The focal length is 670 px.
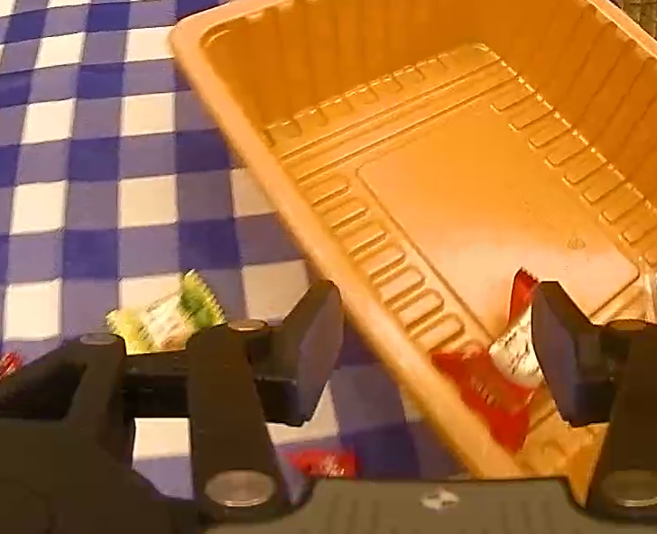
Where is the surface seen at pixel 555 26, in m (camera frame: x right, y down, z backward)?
(0.125, -0.132, -0.340)

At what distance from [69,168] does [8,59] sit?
0.099 meters

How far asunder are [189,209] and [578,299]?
0.190 meters

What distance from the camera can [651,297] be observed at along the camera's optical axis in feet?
0.989

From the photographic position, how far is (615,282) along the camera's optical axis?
1.014 ft

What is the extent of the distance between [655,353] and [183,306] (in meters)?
0.223

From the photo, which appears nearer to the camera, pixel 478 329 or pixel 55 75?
pixel 478 329

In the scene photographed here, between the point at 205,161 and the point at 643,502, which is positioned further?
the point at 205,161

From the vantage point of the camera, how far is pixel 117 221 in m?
0.316

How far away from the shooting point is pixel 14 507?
61mm

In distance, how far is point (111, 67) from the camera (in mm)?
363

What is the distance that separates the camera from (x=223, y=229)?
317 mm

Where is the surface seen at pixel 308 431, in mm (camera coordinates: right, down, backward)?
(-10, 68, -273)

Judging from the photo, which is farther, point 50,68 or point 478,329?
point 50,68

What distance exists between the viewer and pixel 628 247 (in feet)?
1.047

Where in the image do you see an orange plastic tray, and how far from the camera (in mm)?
[240, 53], 306 mm

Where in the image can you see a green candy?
(167, 315)

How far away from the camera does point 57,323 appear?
0.288 m

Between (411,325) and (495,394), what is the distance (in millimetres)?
56
